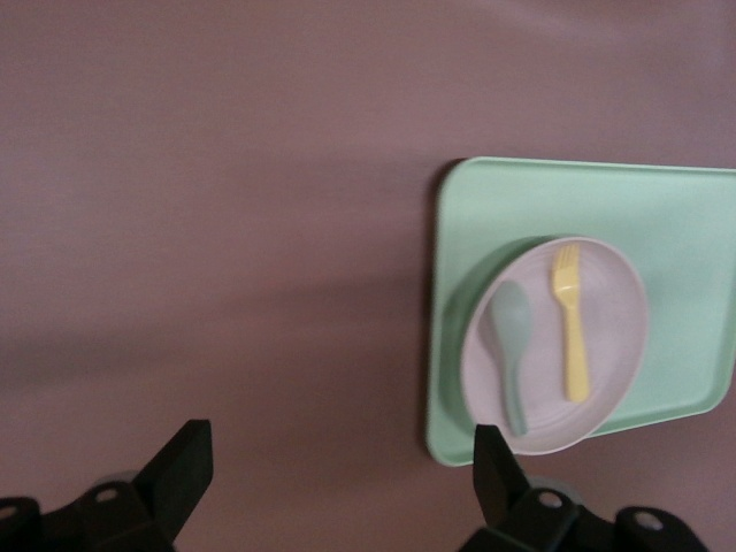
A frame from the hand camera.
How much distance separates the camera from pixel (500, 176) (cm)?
35.9
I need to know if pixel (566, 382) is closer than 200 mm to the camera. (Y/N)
N
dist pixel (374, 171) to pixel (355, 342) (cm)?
13.0
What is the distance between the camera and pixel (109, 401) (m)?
0.295
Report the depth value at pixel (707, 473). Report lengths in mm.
541
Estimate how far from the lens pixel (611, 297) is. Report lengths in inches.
16.4
